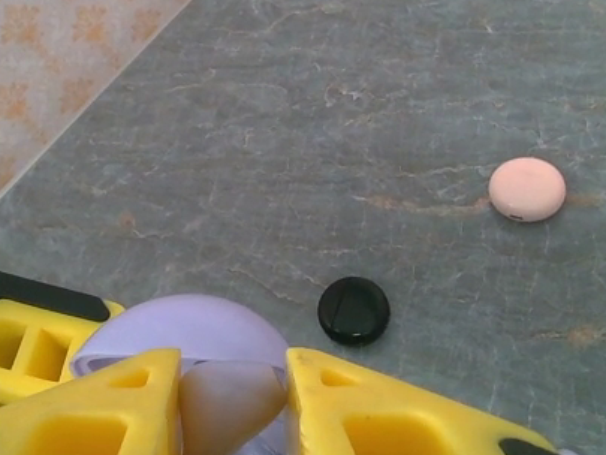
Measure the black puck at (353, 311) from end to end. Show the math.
Actual size ≈ 4.9 cm
Edge pixels: (317, 311), (389, 311)
Size in pixels = 389 - 317 = 72 px
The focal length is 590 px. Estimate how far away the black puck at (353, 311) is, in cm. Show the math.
Distance from the camera = focal length · actual size / size in pixels = 590 · 4.9 / 72 = 40.2 cm
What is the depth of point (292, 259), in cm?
46.5
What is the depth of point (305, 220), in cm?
48.3
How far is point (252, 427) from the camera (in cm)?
9.2
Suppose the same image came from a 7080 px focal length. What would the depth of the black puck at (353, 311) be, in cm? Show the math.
Distance from the camera = focal length · actual size / size in pixels = 7080 · 4.9 / 72 = 481.8 cm
